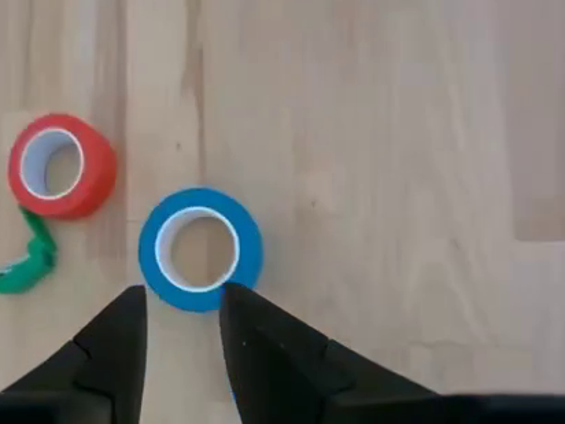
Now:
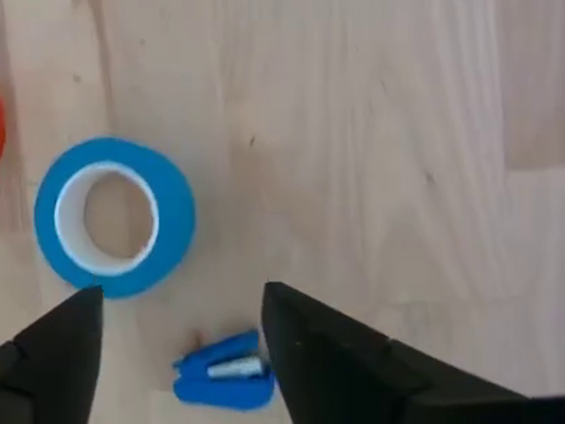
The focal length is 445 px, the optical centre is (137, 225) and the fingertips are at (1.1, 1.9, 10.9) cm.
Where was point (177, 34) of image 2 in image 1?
[260, 120]
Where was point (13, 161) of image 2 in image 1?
[119, 203]
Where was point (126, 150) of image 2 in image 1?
[218, 199]
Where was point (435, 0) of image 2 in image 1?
[457, 109]
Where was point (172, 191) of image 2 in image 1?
[249, 234]
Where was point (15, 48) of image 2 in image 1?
[132, 120]
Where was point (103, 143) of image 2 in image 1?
[200, 192]
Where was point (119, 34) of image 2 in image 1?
[214, 116]
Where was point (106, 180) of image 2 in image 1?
[198, 220]
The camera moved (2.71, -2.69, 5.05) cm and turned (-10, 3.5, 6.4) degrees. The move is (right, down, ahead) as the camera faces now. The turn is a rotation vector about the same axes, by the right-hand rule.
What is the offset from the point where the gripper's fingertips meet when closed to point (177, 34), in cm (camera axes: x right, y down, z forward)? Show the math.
Match in image 1: (260, 120)
Lens distortion: small
Corrected for the turn = (260, 120) rotated by (10, -3.5, -6.4) degrees = (220, 23)
Shift in x = 220 − 177 = 43 px
Pixels from centre = 220 − 137 = 83 px
Depth = (focal length × move right − pixels from centre × move ahead) / shift = (445 × 2.71 − 83 × 5.05) / 43 = (1205.95 − 419.15) / 43 = 786.8 / 43 = 18.3 cm
Right of the camera = (x − centre x) × depth / focal length = (177 − 137) × 18.3 / 445 = 1.6 cm
Down from the camera = (y − centre y) × depth / focal length = (34 − 225) × 18.3 / 445 = -7.9 cm
From the fingertips = (right, down, depth) − fingertips = (1.6, -7.9, 18.3) − (1.1, 1.9, 10.9) = (0.5, -9.8, 7.4) cm
Between the fingers? no
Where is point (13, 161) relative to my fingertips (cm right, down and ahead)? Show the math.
Match in image 1: (119, 203)
Lens distortion: small
Corrected for the turn = (119, 203) rotated by (10, -3.5, -6.4) degrees = (84, 127)
Shift in x = 84 − 13 = 71 px
Pixels from centre = 84 − 137 = -53 px
Depth = (focal length × move right − pixels from centre × move ahead) / shift = (445 × 2.71 − (-53) × 5.05) / 71 = (1205.95 − (-267.65)) / 71 = 1473.6 / 71 = 20.8 cm
Right of the camera = (x − centre x) × depth / focal length = (13 − 137) × 20.8 / 445 = -5.8 cm
Down from the camera = (y − centre y) × depth / focal length = (161 − 225) × 20.8 / 445 = -3.0 cm
From the fingertips = (right, down, depth) − fingertips = (-5.8, -3.0, 20.8) − (1.1, 1.9, 10.9) = (-6.9, -4.9, 9.9) cm
Between the fingers? no
